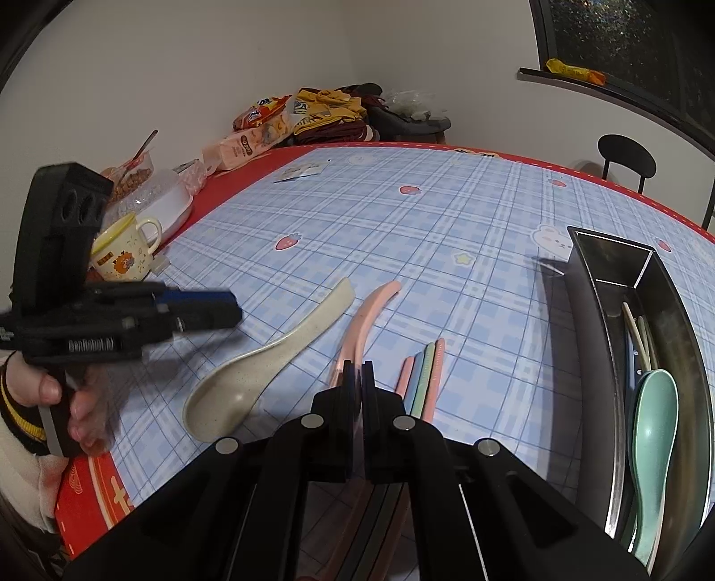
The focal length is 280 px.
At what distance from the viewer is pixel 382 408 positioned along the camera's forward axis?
0.296ft

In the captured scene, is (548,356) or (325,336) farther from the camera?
(325,336)

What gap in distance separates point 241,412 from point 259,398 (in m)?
0.015

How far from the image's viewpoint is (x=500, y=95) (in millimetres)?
764

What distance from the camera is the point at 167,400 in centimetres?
16.3

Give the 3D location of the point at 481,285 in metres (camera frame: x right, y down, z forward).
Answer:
(0.093, -0.009, 0.189)

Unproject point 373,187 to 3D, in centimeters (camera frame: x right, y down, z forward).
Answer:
(2.4, -14.6, 34.3)

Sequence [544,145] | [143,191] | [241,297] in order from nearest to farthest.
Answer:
1. [241,297]
2. [143,191]
3. [544,145]

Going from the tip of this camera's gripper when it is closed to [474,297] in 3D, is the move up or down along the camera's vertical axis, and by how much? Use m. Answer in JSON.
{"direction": "up", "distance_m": 0.036}

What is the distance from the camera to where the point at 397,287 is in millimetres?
200

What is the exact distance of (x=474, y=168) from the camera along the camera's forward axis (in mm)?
348

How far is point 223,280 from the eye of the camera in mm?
256

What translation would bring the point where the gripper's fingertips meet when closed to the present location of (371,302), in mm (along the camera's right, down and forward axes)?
(10, -33, 55)

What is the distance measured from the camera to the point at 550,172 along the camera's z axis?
0.320 m

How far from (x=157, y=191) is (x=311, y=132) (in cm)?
51.1

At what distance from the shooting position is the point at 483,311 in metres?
0.172

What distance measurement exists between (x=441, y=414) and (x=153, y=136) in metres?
0.501

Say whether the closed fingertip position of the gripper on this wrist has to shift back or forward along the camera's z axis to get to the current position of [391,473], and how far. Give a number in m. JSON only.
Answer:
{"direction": "back", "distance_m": 0.062}

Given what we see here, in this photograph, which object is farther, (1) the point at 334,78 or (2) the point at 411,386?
(1) the point at 334,78

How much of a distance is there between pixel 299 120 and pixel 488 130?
2.519 feet

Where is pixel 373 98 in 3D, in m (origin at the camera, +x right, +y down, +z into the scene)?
(0.068, -0.745, 0.837)

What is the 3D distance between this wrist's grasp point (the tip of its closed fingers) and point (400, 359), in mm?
40

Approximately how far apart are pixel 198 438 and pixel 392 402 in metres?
0.118

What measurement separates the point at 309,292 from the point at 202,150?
2.394 ft

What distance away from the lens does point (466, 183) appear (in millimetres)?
312

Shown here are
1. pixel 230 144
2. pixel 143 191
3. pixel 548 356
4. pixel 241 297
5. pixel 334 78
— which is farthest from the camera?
pixel 334 78
